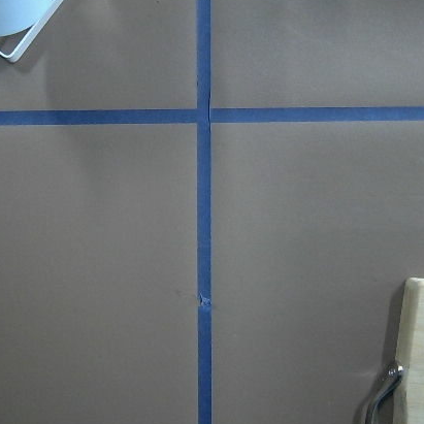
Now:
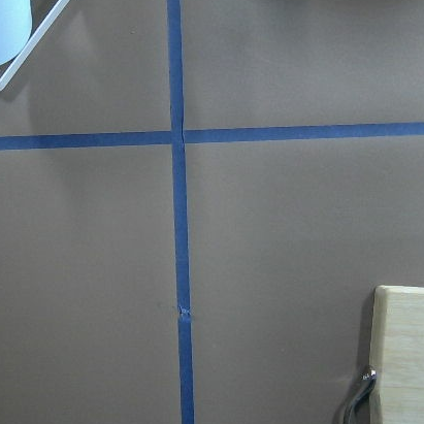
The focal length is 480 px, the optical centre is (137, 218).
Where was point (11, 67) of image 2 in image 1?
[28, 35]
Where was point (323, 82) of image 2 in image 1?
[361, 60]
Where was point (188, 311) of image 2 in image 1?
[208, 299]
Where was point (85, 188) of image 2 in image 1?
[103, 167]
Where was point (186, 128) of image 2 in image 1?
[212, 106]
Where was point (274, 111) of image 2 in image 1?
[308, 91]
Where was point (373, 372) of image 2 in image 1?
[401, 368]
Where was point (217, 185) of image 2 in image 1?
[243, 168]
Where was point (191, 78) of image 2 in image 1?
[220, 53]
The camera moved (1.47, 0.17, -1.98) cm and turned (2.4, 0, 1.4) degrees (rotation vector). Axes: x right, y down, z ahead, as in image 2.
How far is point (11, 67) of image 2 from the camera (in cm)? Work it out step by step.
Match in image 1: (28, 35)
Lens distortion: small
With the camera's turn undone = (28, 35) rotated by (-2.4, 0, -1.4) degrees = (25, 60)
Disparity in x = 25 - 11 = 14 px
Pixels from centre = 25 - 137 = -112 px
Depth = (focal length × move right - pixels from centre × move ahead) / disparity = (480 × 1.47 - (-112) × (-1.98)) / 14 = (705.6 - 221.76) / 14 = 483.84 / 14 = 34.6 cm
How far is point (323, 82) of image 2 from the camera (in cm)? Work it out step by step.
Match in image 1: (361, 60)
Lens distortion: small
With the camera's turn undone = (361, 60) rotated by (-2.4, 0, -1.4) degrees = (354, 77)
Disparity in x = 354 - 323 = 31 px
Pixels from centre = 354 - 137 = 217 px
Depth = (focal length × move right - pixels from centre × move ahead) / disparity = (480 × 1.47 - 217 × (-1.98)) / 31 = (705.6 - (-429.66)) / 31 = 1135.26 / 31 = 36.6 cm
